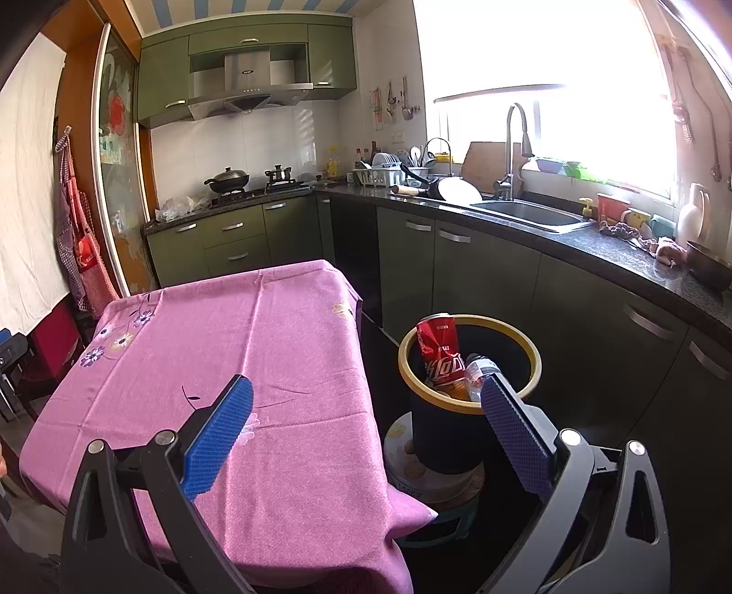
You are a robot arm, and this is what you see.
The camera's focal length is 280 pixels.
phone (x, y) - not in frame
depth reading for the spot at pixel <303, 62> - 64.8 inches
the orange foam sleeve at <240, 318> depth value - not visible
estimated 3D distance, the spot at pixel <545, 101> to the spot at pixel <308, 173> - 77.4 inches
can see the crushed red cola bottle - yep
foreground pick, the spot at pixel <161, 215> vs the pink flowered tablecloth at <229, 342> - the pink flowered tablecloth at <229, 342>
